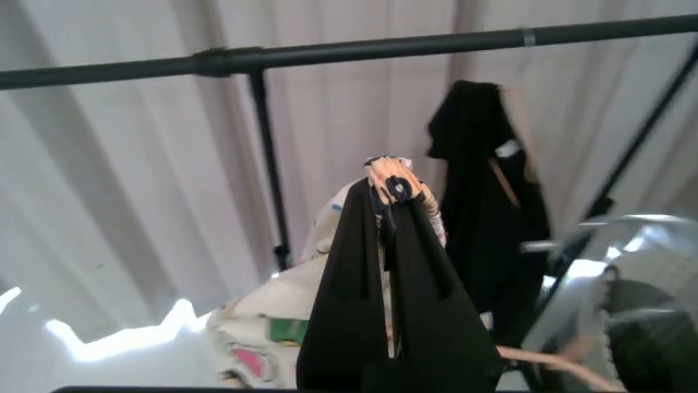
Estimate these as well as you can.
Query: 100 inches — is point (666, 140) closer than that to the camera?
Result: yep
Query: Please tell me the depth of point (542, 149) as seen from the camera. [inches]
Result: 42.5
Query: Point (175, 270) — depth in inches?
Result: 47.6
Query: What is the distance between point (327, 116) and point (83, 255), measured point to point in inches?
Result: 33.9
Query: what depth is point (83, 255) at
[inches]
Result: 42.2
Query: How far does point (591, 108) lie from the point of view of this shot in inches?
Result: 39.4
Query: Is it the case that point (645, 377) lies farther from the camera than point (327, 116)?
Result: yep
